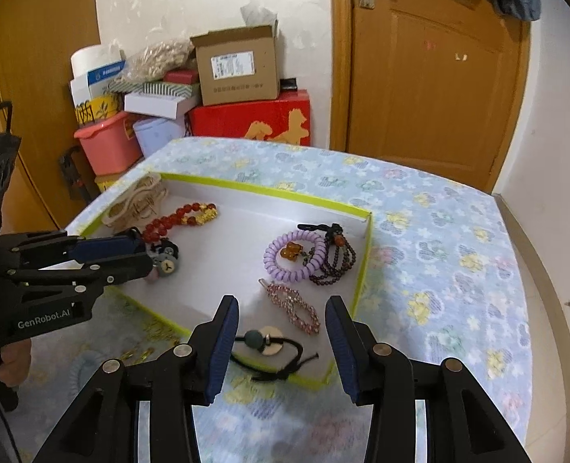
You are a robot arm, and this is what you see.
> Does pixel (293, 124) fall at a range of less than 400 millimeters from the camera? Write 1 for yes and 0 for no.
0
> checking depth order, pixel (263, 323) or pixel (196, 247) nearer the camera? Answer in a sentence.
When pixel (263, 323) and pixel (196, 247) are compared by distance to the camera, the closer is pixel (263, 323).
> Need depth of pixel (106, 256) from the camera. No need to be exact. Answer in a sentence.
Pixel (106, 256) is at a depth of 165 millimeters.
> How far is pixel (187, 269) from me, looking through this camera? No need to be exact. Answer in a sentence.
In camera coordinates, pixel (187, 269) has a depth of 210 millimeters.
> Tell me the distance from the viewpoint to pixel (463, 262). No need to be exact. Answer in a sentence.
The distance between the lens and pixel (463, 262) is 202 millimeters.
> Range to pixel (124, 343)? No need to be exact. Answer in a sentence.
Pixel (124, 343) lies at roughly 156 millimeters from the camera.
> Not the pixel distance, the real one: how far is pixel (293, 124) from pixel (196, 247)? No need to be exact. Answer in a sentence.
distance from pixel (293, 124) to pixel (196, 247) is roughly 646 millimeters
